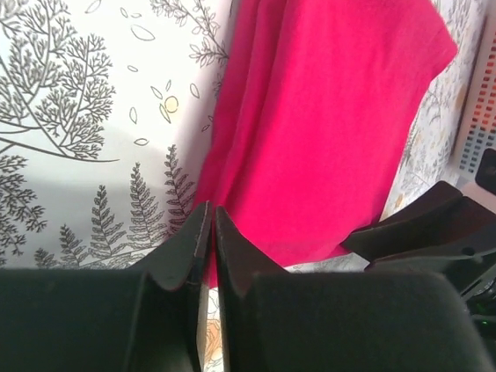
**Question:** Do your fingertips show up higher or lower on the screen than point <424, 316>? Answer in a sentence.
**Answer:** In the picture, the fingertips appear higher than point <424, 316>.

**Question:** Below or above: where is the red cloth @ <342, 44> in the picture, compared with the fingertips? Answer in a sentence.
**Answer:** In the picture, the red cloth @ <342, 44> is above the fingertips.

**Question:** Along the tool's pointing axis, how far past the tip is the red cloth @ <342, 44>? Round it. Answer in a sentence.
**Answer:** Projected onto the approach axis, the distance from the fingertips to the red cloth @ <342, 44> comes to 10cm.

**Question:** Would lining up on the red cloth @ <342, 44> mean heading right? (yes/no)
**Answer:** yes

